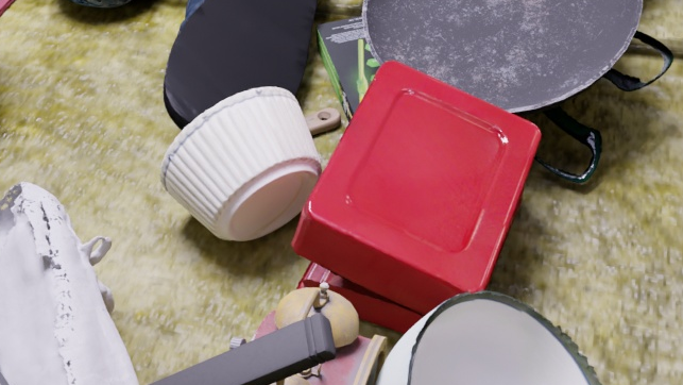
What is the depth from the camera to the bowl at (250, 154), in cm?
69.3
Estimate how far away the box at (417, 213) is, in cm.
65.6
